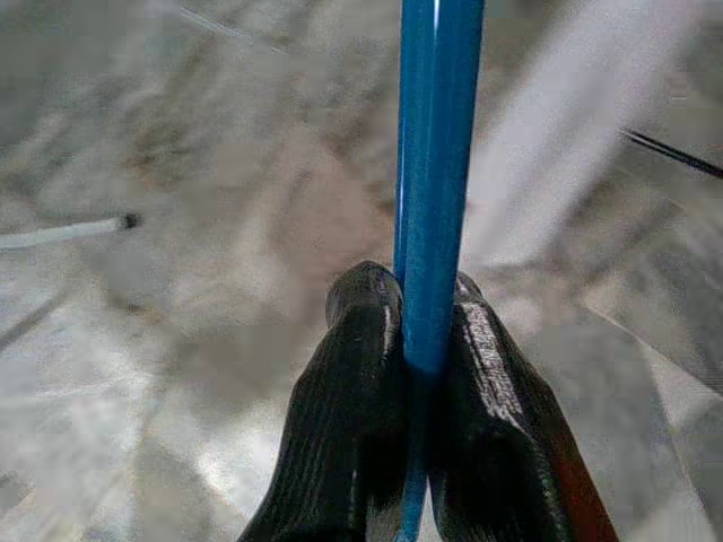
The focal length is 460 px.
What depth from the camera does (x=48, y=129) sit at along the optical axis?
92.9cm

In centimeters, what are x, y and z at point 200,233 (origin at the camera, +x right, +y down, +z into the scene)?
(-29.8, -6.5, 85.2)

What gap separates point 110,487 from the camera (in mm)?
684

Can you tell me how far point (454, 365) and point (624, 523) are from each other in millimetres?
848

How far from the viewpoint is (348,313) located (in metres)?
0.072

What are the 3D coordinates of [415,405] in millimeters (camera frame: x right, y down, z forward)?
(8, 20, 68)

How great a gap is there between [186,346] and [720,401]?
93.2cm

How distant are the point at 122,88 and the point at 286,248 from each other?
52.6cm

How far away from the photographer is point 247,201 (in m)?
0.877

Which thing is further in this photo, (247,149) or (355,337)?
(247,149)

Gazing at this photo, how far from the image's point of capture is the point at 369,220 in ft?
2.862

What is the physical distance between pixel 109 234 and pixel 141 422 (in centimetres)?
35.0

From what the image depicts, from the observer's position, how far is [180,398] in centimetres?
74.0

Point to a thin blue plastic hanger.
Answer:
(435, 169)

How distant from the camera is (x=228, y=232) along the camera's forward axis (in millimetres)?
853

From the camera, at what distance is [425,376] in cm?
6.8

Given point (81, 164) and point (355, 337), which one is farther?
point (81, 164)

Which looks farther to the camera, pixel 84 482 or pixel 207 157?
pixel 207 157
